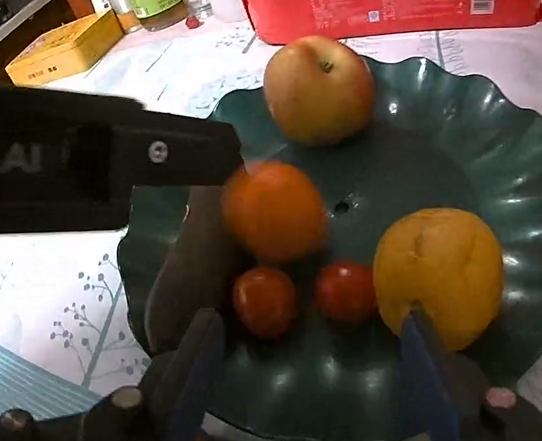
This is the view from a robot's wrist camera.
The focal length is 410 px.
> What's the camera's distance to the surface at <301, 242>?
Approximately 174 mm
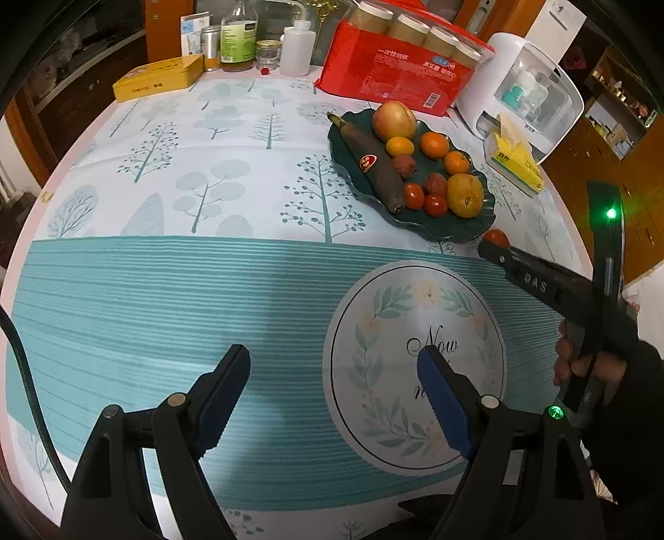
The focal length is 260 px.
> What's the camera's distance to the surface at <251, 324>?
Approximately 190 mm
